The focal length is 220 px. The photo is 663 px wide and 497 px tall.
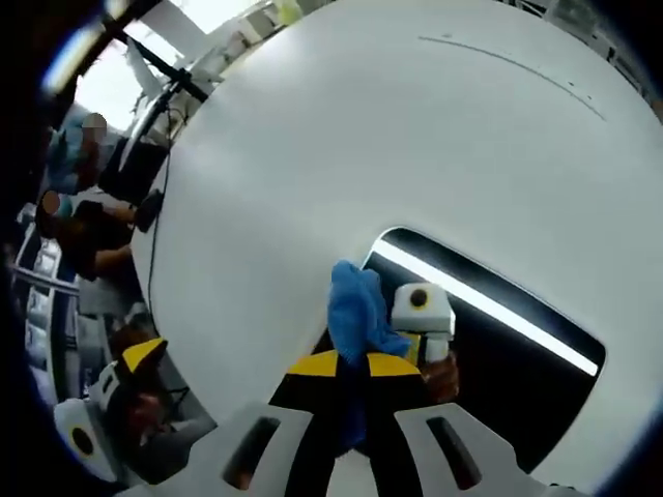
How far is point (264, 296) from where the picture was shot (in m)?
0.173

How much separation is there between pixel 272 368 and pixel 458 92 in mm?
309

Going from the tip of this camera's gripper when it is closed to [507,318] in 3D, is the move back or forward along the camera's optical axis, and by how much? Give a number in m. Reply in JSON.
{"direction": "back", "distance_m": 0.022}

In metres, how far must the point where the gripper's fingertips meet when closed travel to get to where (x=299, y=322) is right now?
0.054

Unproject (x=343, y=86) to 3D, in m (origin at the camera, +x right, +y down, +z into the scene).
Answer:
(0.000, -0.193, 0.199)

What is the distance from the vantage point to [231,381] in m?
0.170

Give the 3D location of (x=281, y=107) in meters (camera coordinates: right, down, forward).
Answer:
(-0.079, -0.187, 0.225)

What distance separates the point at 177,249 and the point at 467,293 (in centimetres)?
33.3

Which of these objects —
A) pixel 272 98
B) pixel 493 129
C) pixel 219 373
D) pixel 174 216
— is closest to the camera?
pixel 493 129

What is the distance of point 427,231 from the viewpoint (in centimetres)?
14.0

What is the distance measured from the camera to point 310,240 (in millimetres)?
168

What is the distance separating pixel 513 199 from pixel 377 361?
5.67 inches

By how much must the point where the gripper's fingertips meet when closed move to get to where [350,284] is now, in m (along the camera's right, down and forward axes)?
(-0.008, -0.039, -0.014)

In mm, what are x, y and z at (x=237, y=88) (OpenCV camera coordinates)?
(-208, -325, 301)

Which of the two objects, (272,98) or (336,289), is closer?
(336,289)

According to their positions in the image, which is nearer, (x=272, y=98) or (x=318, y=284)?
(x=318, y=284)

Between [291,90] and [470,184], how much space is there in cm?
25.4

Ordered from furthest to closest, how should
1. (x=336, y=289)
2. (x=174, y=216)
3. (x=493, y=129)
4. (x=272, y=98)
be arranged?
(x=174, y=216)
(x=272, y=98)
(x=493, y=129)
(x=336, y=289)

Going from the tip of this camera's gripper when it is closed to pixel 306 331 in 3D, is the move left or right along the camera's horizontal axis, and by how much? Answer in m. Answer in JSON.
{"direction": "left", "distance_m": 0.039}

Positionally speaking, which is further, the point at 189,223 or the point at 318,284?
the point at 189,223

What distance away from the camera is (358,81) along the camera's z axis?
7.61 inches

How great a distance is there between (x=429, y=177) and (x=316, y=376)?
0.147 metres

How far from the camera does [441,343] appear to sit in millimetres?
109

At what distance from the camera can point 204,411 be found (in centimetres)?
17.9

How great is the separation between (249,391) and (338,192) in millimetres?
198

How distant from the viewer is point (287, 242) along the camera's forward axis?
175 mm

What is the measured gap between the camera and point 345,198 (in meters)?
0.166
